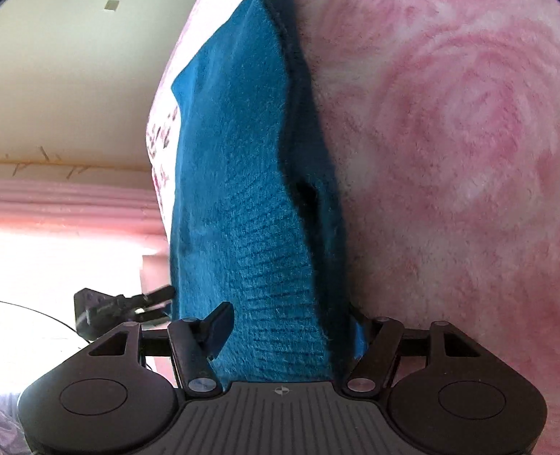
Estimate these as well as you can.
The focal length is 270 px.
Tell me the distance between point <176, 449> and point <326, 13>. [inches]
11
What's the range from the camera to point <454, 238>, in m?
0.11
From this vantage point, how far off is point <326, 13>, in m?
0.19
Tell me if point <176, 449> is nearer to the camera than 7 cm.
Yes.
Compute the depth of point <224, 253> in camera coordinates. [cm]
21
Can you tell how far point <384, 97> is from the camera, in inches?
6
